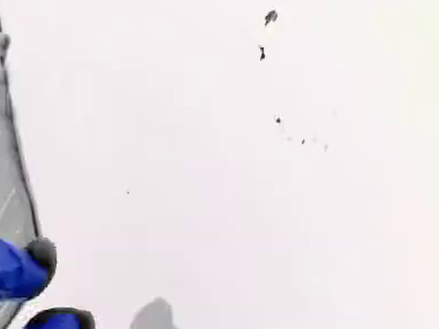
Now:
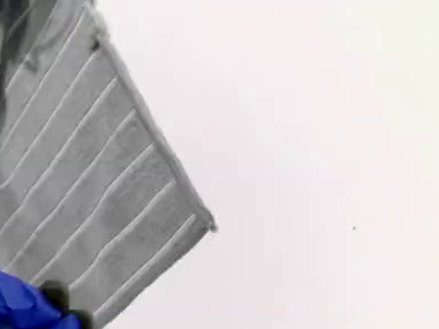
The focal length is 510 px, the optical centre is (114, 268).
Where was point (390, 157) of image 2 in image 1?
[150, 110]
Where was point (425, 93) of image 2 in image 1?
[174, 35]
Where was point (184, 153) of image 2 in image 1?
[33, 157]
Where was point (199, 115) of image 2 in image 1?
[44, 118]
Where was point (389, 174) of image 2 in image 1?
[149, 128]
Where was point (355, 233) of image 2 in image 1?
[126, 197]
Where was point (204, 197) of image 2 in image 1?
[40, 195]
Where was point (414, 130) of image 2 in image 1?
[165, 76]
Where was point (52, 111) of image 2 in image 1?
out of view
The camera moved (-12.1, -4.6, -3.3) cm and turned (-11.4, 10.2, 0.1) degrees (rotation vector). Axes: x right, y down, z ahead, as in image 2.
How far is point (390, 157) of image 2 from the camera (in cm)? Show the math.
Match in image 1: (150, 110)
Lens distortion: small
Without the rotation = (150, 110) rotated by (11.4, -10.2, -0.1) degrees = (57, -11)
Disparity in x = 57 − 390 = -333 px
Pixels from centre = 57 − 114 = -57 px
Depth = (focal length × move right − pixels from centre × move ahead) ÷ disparity = (510 × (-12.1) − (-57) × (-3.3)) ÷ (-333) = (-6171 − 188.1) ÷ (-333) = -6359.1 ÷ (-333) = 19.1 cm
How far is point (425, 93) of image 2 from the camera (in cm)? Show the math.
Match in image 1: (174, 35)
Lens distortion: small
Without the rotation = (174, 35) rotated by (11.4, -10.2, -0.1) degrees = (84, -100)
Disparity in x = 84 − 425 = -341 px
Pixels from centre = 84 − 114 = -30 px
Depth = (focal length × move right − pixels from centre × move ahead) ÷ disparity = (510 × (-12.1) − (-30) × (-3.3)) ÷ (-341) = (-6171 − 99) ÷ (-341) = -6270 ÷ (-341) = 18.4 cm
